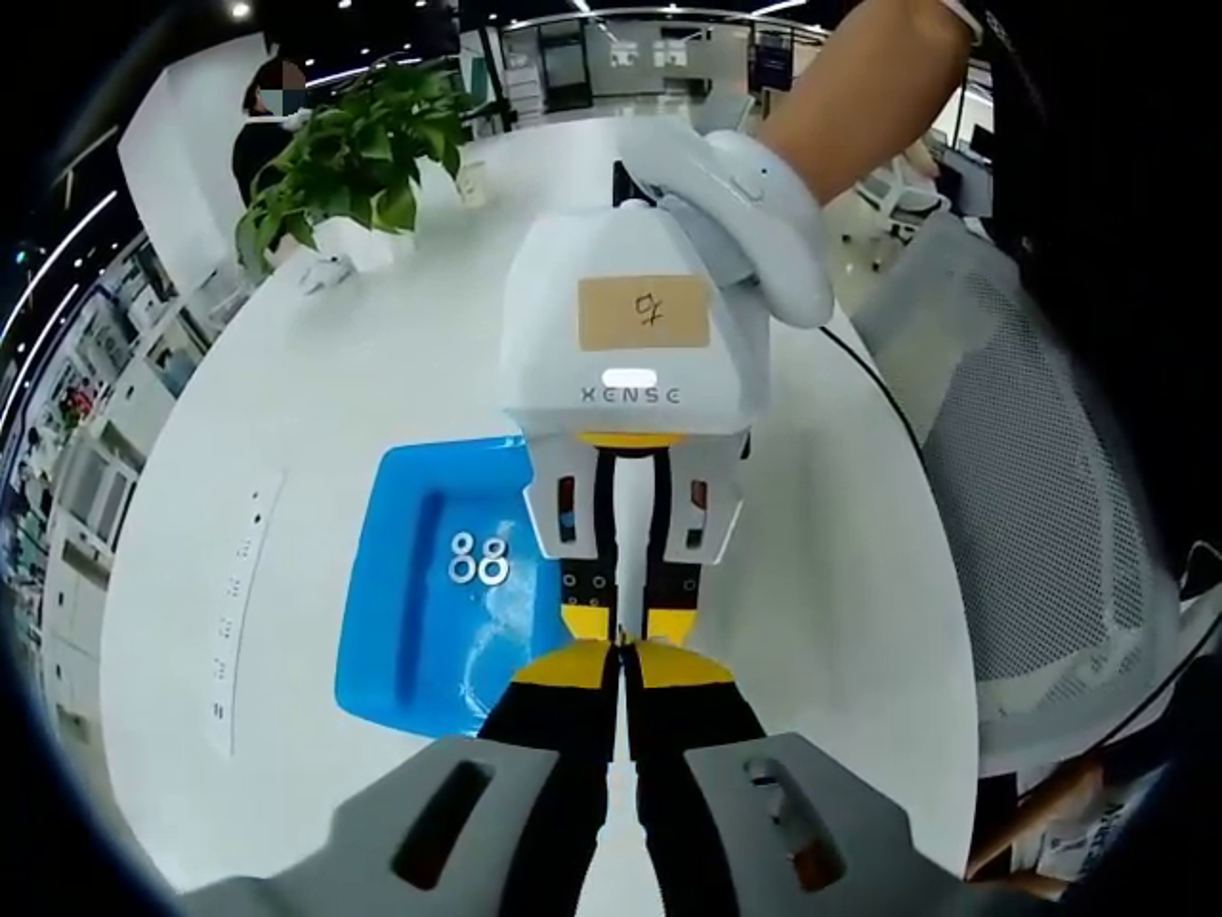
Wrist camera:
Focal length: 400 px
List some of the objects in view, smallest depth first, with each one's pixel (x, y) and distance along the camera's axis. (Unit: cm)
1. blue plastic tray: [426, 654], 20.8 cm
2. metal ring: [493, 572], 23.7 cm
3. metal ring: [463, 570], 23.8 cm
4. white office chair: [900, 205], 135.0 cm

